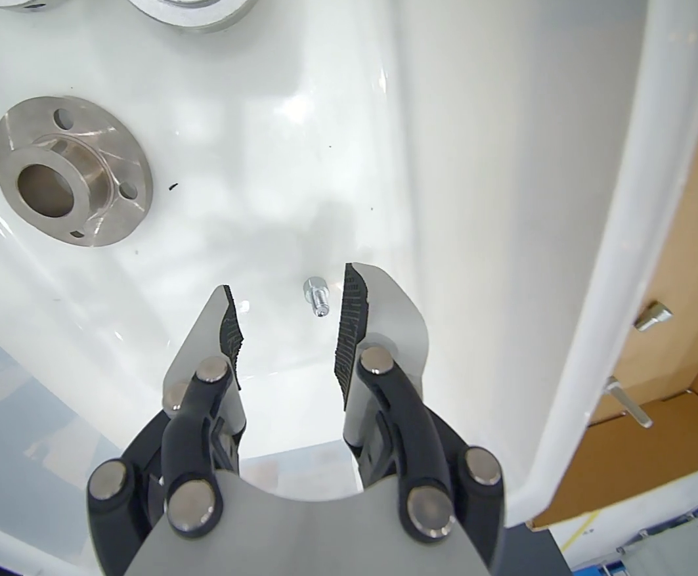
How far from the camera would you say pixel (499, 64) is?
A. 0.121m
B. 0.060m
A.
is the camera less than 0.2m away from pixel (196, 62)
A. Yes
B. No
A.
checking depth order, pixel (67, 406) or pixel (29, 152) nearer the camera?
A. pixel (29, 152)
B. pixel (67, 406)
A.
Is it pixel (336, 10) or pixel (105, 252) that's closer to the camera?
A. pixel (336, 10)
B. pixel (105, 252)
A.
